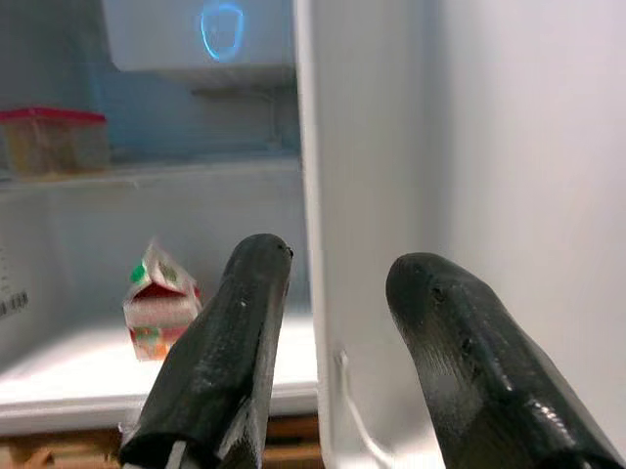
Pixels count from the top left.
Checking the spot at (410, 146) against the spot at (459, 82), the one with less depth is the spot at (459, 82).
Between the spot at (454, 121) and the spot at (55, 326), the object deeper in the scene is the spot at (55, 326).
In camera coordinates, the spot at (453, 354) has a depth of 6.6 cm.
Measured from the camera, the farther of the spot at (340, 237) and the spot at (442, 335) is the spot at (340, 237).
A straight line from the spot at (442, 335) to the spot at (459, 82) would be 15.0 cm long.
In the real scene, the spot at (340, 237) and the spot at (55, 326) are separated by 44.9 cm, point to point.
